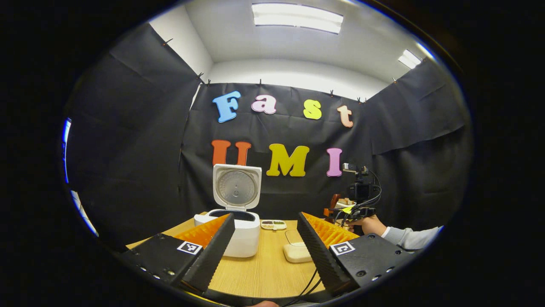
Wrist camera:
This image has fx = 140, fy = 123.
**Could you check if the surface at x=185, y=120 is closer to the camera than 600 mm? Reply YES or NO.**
NO.

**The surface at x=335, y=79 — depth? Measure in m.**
About 1.362 m.

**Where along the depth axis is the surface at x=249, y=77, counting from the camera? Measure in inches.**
About 61.5 in.

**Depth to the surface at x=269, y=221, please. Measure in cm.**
About 77.6 cm.

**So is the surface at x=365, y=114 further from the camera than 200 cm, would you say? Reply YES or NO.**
NO.

